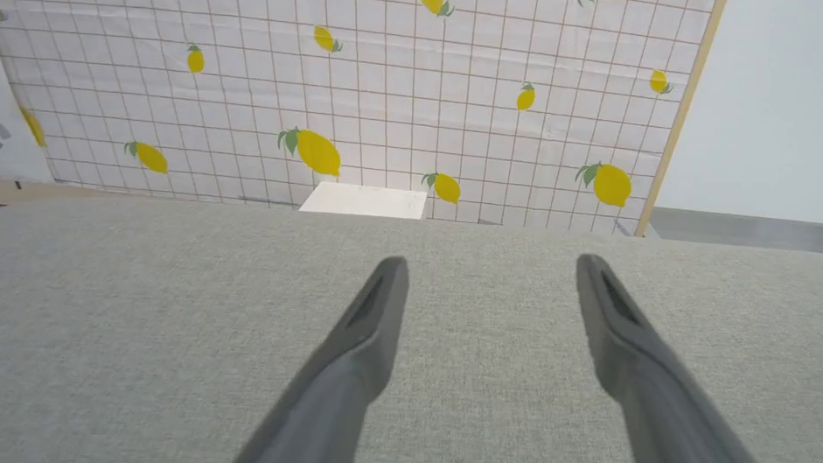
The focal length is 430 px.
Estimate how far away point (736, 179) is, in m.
0.969
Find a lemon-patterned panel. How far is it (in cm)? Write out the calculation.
Pixel: (352, 70)
Opposite edges: (5, 71), (685, 88)
Apparent size = √((685 − 5)² + (88 − 71)²) = 680 px
True size ≈ 114.0 cm
Distance = focal length × true size ÷ apparent size = 430 × 114.0 ÷ 680 = 72.1 cm
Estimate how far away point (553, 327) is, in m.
0.253
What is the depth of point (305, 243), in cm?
30.2
